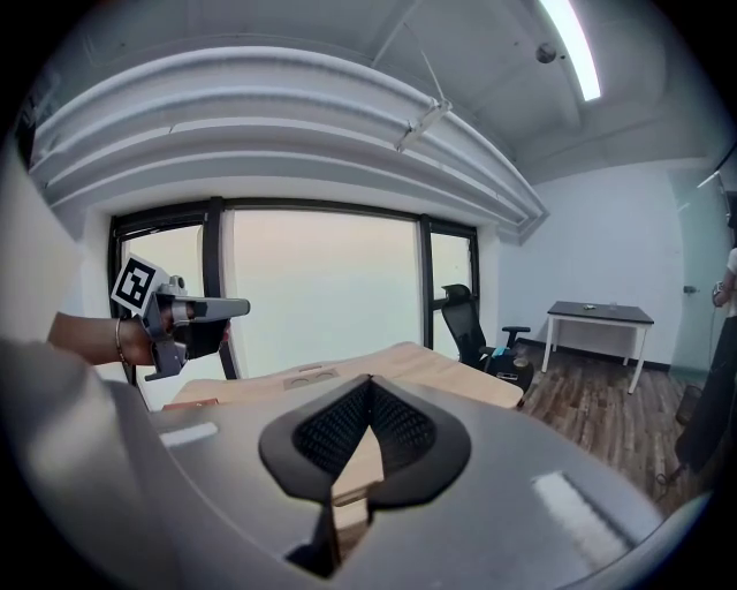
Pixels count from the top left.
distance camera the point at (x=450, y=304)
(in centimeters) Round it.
136 centimeters
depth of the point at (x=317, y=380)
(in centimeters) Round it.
68 centimeters
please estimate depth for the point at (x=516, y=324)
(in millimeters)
2351 millimeters
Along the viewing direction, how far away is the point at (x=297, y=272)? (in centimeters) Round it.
119 centimeters
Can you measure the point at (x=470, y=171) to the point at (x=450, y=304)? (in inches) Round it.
43 inches
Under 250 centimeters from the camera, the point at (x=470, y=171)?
Yes
